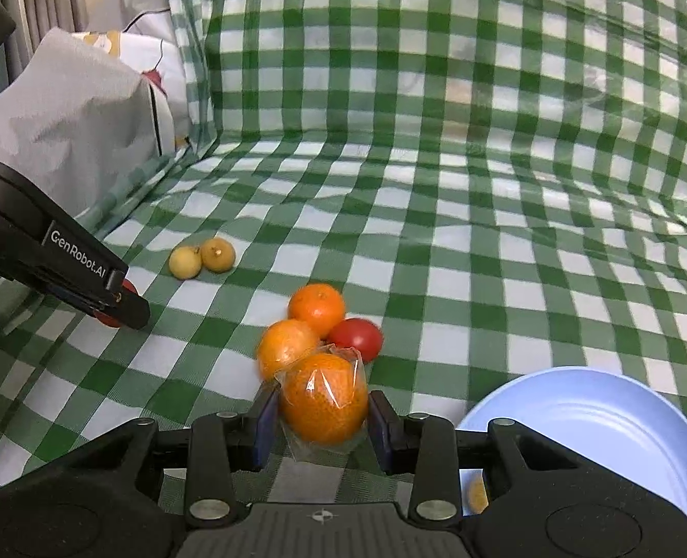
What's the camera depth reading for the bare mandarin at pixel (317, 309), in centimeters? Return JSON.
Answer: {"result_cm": 23.6}
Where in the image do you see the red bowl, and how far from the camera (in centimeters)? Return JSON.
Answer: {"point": null, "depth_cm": null}
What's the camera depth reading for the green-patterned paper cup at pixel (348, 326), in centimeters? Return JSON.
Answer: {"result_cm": null}
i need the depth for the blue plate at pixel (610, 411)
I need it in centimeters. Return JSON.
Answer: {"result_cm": 18.3}
